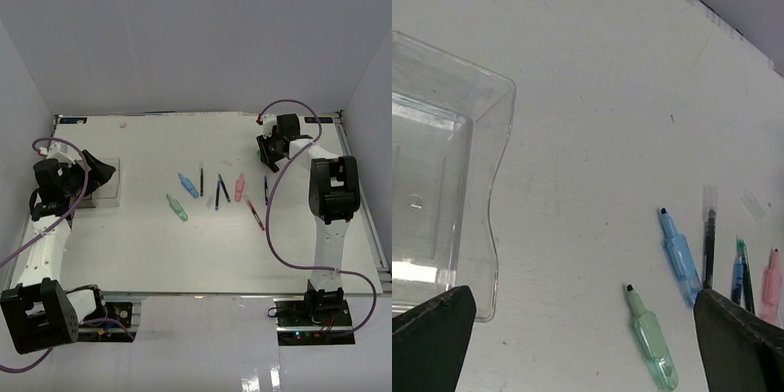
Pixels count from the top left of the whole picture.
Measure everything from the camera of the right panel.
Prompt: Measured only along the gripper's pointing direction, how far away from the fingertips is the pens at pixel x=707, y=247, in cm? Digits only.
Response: 21.8

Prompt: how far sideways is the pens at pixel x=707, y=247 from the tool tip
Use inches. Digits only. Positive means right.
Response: 5.2

